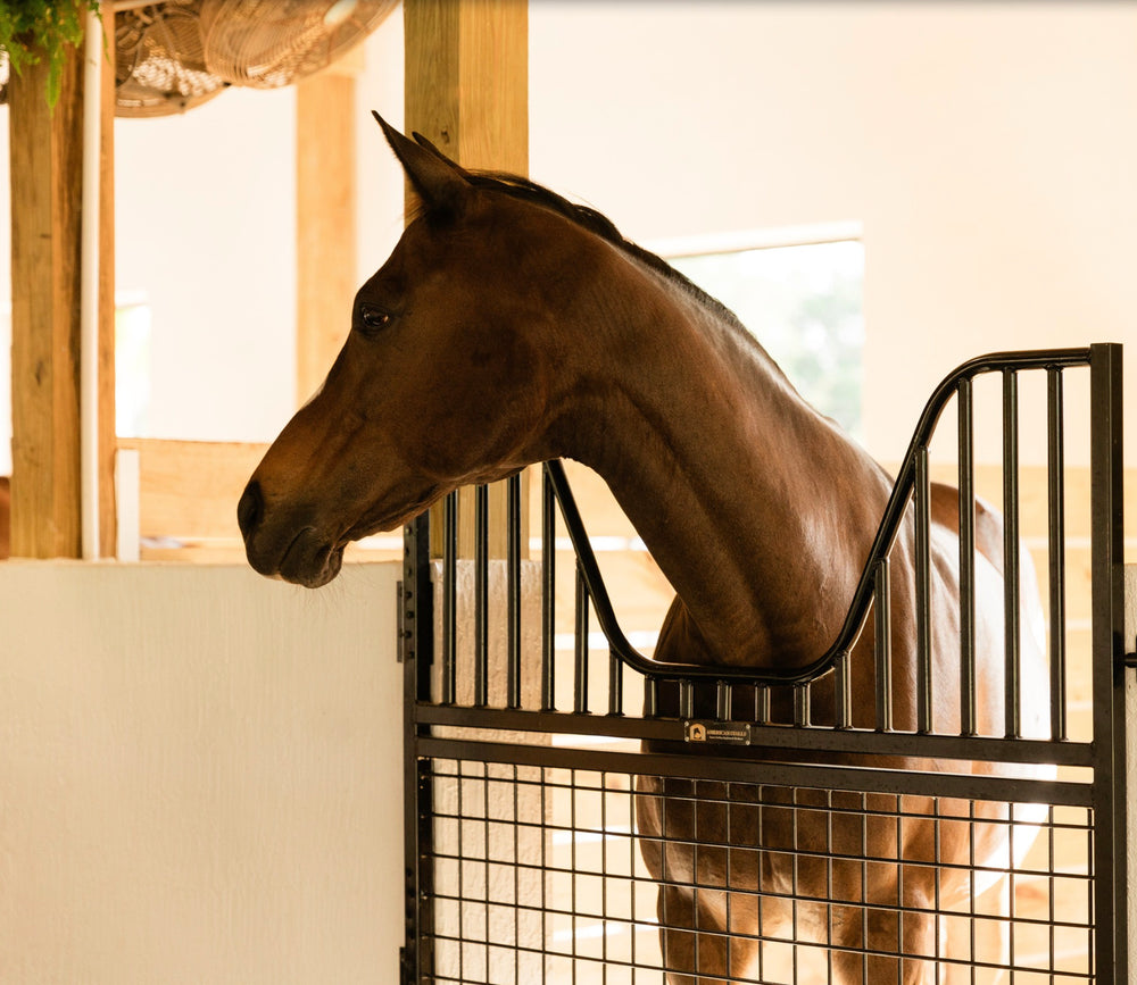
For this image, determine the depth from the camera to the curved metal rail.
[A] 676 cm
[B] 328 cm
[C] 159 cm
[B]
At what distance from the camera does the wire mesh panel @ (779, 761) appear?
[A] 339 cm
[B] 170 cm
[A]
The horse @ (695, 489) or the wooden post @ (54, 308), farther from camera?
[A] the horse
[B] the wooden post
[B]
